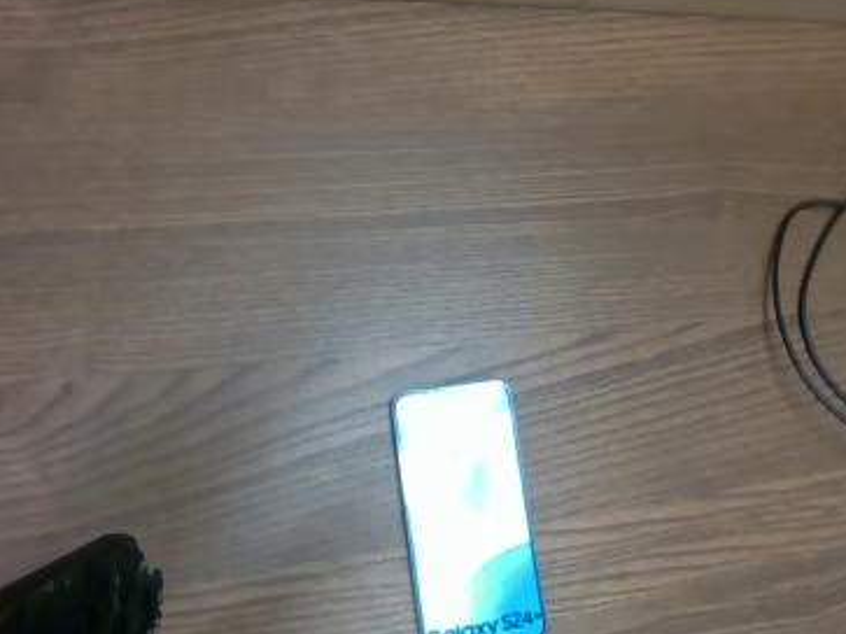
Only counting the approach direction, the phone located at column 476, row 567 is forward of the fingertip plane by 273 mm.
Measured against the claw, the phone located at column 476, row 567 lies left.
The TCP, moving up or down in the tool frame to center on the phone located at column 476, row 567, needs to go 270 mm down.
